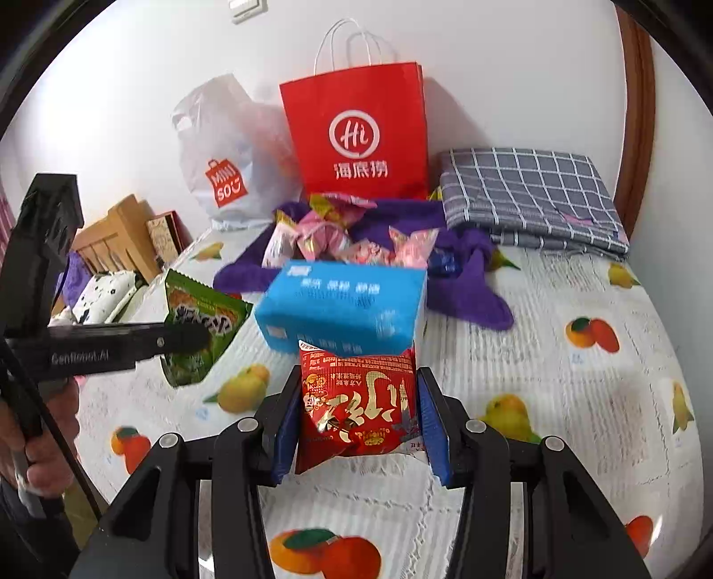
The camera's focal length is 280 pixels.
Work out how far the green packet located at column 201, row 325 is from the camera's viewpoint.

16.2cm

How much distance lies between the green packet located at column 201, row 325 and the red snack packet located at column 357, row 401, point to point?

13.0cm

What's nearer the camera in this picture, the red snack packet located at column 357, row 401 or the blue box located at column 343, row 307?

The red snack packet

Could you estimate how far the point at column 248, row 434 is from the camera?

6.6cm

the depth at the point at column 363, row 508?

16.1cm

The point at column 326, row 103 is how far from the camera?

35.1cm

